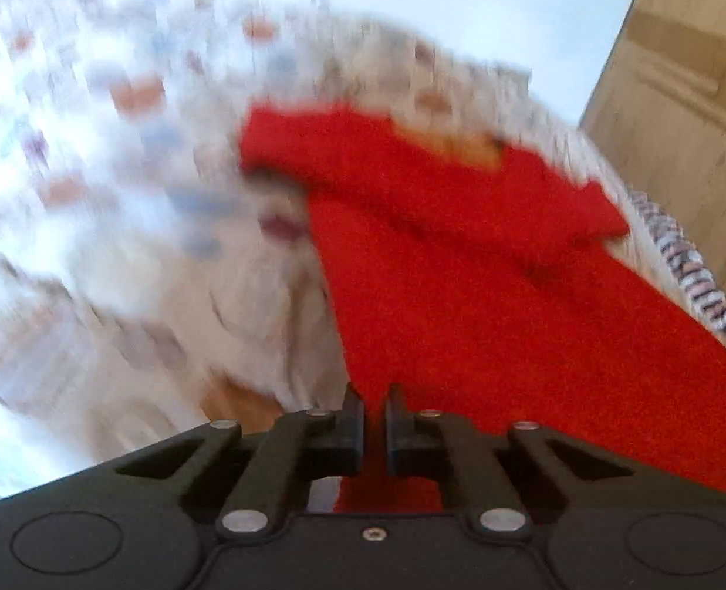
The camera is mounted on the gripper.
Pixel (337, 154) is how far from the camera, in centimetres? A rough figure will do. 42 cm
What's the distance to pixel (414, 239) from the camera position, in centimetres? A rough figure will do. 37 cm
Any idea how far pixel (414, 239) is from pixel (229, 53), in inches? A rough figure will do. 17 in
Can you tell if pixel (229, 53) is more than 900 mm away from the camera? no
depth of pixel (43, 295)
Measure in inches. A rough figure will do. 10 in
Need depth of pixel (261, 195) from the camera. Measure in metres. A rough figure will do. 0.37 m
